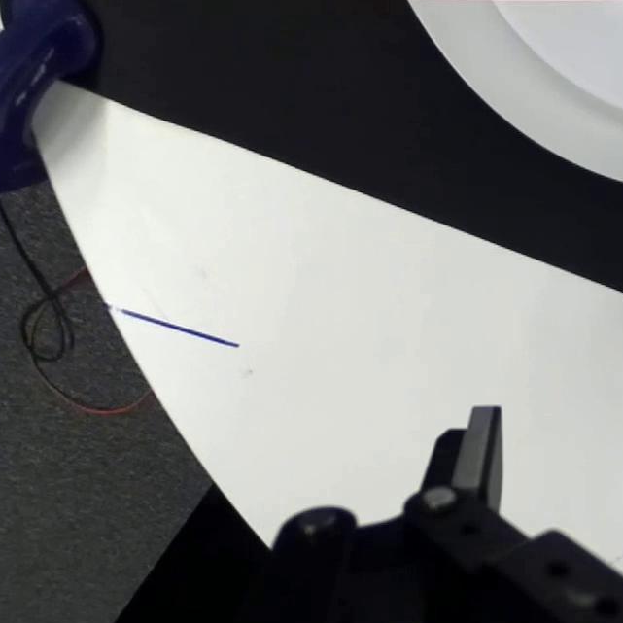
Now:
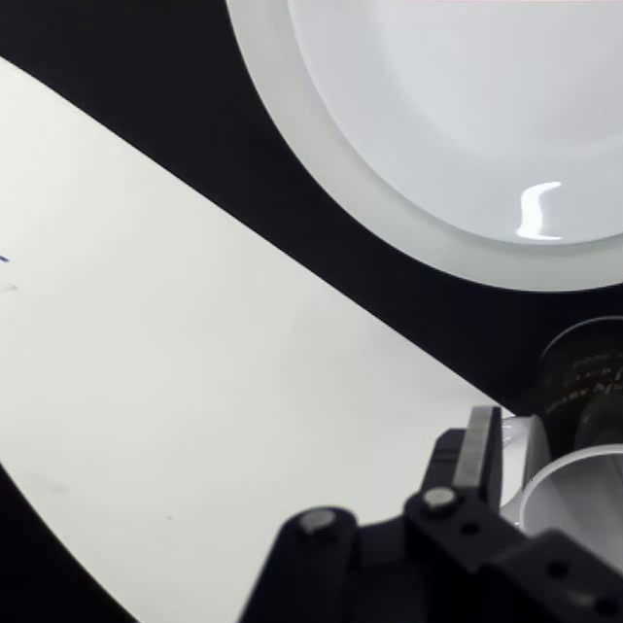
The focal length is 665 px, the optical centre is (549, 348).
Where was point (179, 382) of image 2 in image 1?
[422, 426]
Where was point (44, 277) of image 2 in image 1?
[273, 351]
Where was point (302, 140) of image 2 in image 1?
[498, 89]
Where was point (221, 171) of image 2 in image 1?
[415, 171]
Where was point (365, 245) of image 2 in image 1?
[584, 203]
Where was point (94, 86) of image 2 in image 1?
[274, 124]
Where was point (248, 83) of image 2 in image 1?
[421, 55]
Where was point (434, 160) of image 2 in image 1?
out of view
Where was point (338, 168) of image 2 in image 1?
[544, 109]
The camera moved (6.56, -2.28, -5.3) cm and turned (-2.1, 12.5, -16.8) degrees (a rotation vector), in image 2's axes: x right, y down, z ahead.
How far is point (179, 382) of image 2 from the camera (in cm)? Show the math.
Same point in image 1: (422, 426)
Lens distortion: small
With the camera's turn undone = (422, 426) rotated by (2.1, -12.5, 16.8) degrees = (250, 341)
Disparity in x = 250 - 179 = 71 px
Pixels from centre = 250 - 549 = -299 px
Depth = (focal length * move right - pixels from centre * move ahead) / disparity = (665 * 6.56 - (-299) * (-5.3)) / 71 = (4362.4 - 1584.7) / 71 = 2777.7 / 71 = 39.1 cm
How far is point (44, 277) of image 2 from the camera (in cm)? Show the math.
Same point in image 1: (273, 351)
Lens distortion: small
With the camera's turn undone = (273, 351) rotated by (2.1, -12.5, 16.8) degrees = (101, 212)
Disparity in y = 212 - 277 = -65 px
Pixels from centre = 212 - 348 = -136 px
Depth = (focal length * move down - pixels from centre * move ahead) / disparity = (665 * (-2.28) - (-136) * (-5.3)) / (-65) = (-1516.2 - 720.8) / (-65) = -2237 / (-65) = 34.4 cm
